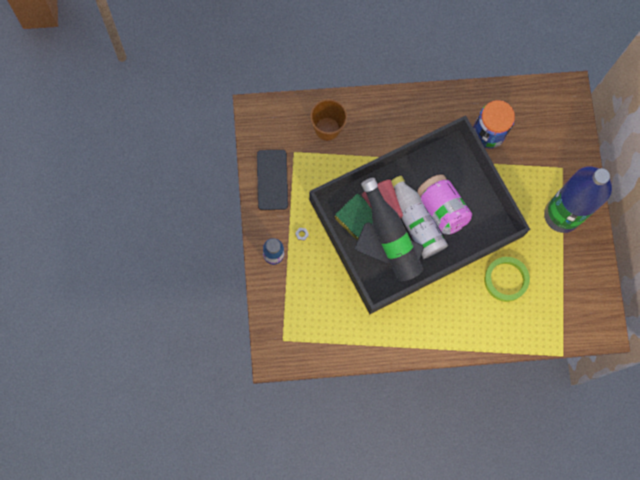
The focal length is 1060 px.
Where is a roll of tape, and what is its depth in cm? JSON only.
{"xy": [516, 265], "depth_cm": 239.5}
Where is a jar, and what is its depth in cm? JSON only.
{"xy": [494, 123], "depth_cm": 236.2}
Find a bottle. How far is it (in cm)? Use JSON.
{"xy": [273, 251], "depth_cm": 230.4}
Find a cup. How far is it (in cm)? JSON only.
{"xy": [328, 119], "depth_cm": 247.4}
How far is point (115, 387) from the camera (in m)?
3.061
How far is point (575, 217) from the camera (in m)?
2.299
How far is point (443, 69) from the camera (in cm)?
332.2
